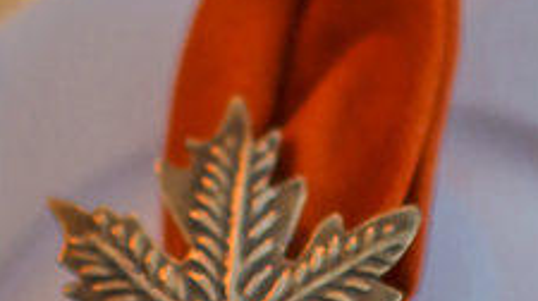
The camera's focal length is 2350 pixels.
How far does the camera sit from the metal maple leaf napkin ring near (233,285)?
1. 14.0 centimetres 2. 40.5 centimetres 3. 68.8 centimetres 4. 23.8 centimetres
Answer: 2
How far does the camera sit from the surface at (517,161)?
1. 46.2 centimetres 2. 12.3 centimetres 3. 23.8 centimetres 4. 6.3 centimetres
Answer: 1
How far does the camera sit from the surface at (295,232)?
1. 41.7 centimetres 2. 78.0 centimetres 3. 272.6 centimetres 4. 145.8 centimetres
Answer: 1
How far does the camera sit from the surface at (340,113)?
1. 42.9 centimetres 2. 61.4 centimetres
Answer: 1
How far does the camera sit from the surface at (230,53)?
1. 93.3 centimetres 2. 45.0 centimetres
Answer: 2
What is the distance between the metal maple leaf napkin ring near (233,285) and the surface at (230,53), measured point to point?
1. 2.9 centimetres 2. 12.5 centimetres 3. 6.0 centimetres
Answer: 3
